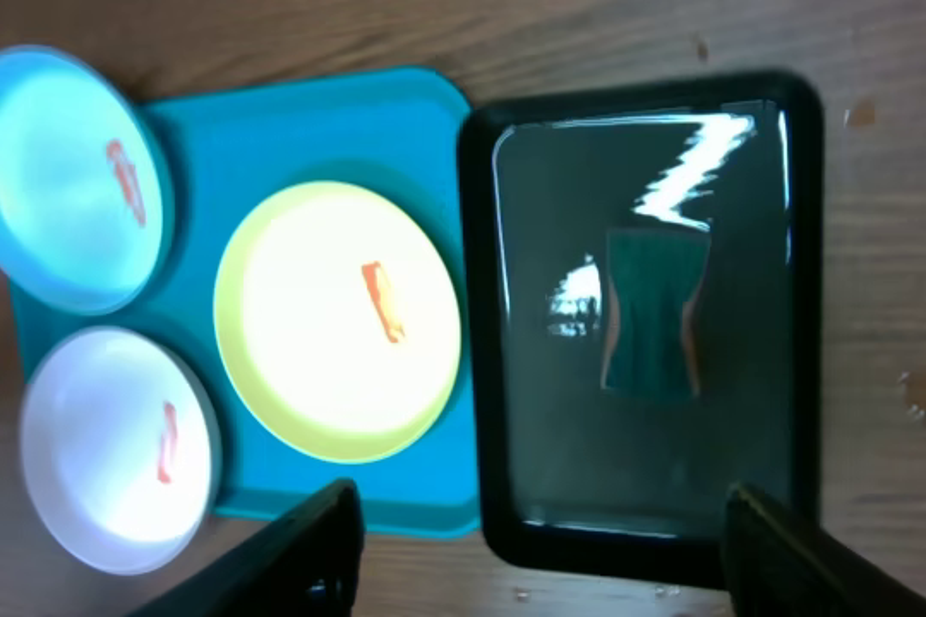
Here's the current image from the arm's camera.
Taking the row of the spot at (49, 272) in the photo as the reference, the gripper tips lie below it.
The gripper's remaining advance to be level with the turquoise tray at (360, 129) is 306 mm.
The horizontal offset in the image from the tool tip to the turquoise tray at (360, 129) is 120 mm left.
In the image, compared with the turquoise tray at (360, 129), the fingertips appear lower.
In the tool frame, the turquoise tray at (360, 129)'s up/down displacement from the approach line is 26 mm up.
